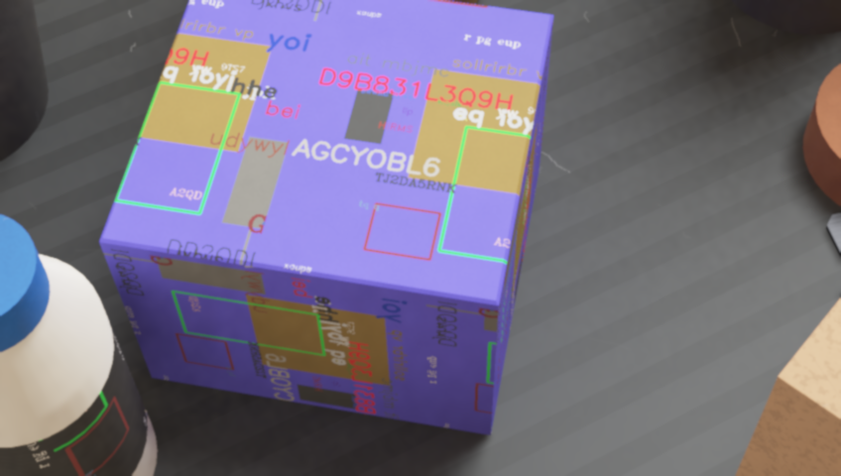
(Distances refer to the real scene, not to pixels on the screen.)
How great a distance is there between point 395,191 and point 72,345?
8.6cm

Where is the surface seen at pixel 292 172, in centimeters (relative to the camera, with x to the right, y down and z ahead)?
(-3.2, -1.6, 35.4)

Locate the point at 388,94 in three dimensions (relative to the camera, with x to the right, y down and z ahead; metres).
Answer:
(-0.008, -0.037, 0.367)

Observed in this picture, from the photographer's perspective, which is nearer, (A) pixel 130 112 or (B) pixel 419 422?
(B) pixel 419 422

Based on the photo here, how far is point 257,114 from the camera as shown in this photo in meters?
0.364

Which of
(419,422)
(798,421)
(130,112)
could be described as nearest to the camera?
(798,421)

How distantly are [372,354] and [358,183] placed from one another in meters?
0.046

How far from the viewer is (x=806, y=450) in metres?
0.224

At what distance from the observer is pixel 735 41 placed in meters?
0.470

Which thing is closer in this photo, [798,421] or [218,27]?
[798,421]

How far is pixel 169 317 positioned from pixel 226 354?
0.068 ft

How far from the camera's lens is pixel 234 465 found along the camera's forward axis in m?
0.392

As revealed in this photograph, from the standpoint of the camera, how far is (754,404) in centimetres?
39.9

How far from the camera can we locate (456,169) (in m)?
0.354

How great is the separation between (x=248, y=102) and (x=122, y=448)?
0.094 meters

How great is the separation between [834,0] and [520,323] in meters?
0.152

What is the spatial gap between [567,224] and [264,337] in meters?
0.110

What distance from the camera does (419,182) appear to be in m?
0.351

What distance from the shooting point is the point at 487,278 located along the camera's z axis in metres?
0.336

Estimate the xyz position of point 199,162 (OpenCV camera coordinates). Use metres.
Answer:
(-0.056, -0.019, 0.356)

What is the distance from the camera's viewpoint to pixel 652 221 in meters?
0.433

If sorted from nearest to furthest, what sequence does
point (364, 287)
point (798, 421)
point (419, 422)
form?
point (798, 421) → point (364, 287) → point (419, 422)
